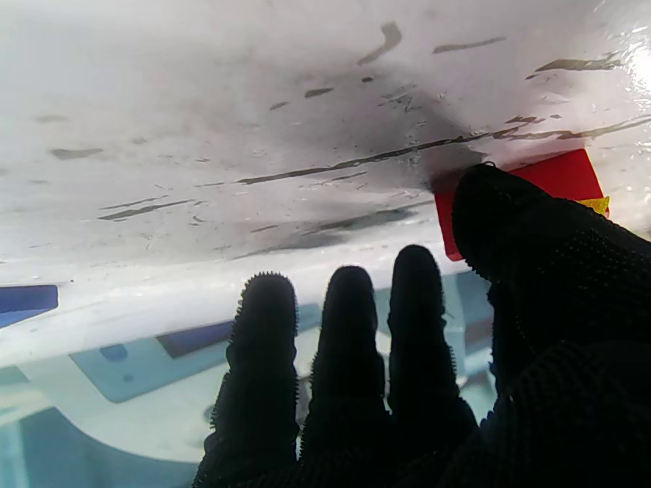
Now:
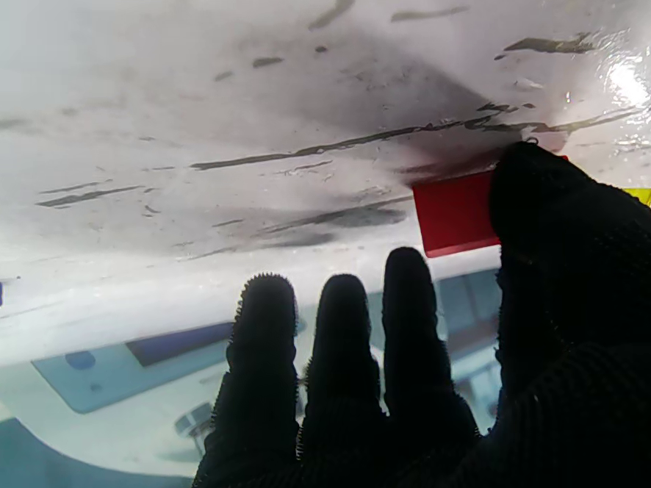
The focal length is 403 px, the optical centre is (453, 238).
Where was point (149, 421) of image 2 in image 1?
[179, 410]
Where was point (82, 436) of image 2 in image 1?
[117, 425]
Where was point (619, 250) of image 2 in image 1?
on the gripper
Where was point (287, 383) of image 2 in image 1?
on the gripper
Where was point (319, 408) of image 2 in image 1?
on the gripper
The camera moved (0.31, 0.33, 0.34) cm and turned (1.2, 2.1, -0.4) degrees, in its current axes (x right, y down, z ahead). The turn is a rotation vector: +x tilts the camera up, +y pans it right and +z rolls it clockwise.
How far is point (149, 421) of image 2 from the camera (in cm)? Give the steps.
Same point in image 1: (179, 410)
Lens distortion: small
Corrected for the turn = (179, 410) rotated by (-1.2, -2.1, 0.4) degrees = (153, 423)
Parallax in x = 153 - 149 = 4 px, too small to triangulate
Estimated depth: about 46.7 cm
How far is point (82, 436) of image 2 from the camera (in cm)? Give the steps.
Same point in image 1: (117, 425)
Lens distortion: too large to triangulate
Estimated depth: about 42.2 cm
